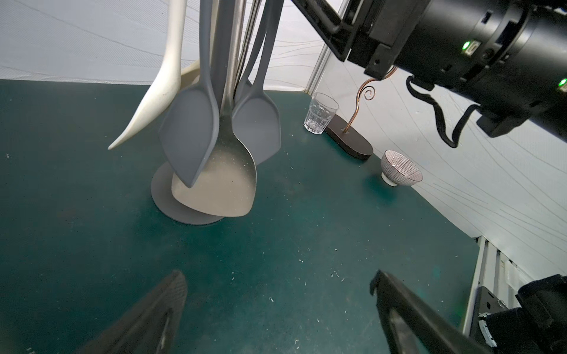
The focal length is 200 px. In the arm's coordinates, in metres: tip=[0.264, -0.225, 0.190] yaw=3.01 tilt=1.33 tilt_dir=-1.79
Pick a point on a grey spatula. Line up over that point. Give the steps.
Grey spatula: pixel (190, 126)
Going straight down, the gripper lands at: (221, 352)
Error right in the picture ≈ -0.088 m
Error up in the picture ≈ 0.149 m
Picture right, in the arm's axes = (cos(yaw), sin(yaw)) = (cos(3.01), sin(3.01)) = (-0.991, 0.131)
Picture up, in the arm's axes = (-sin(yaw), cos(yaw)) = (-0.131, -0.991)
Move = error right · picture right + error up · picture up = -0.088 · (-0.991, 0.131) + 0.149 · (-0.131, -0.991) = (0.068, -0.159) m
Target = tip + move = (0.264, -0.225) + (0.068, -0.159) = (0.332, -0.384) m
Distance to move = √(0.068² + (-0.159)²) = 0.173 m
Already lined up (within 0.02 m)? 0.173 ≥ 0.02, so no
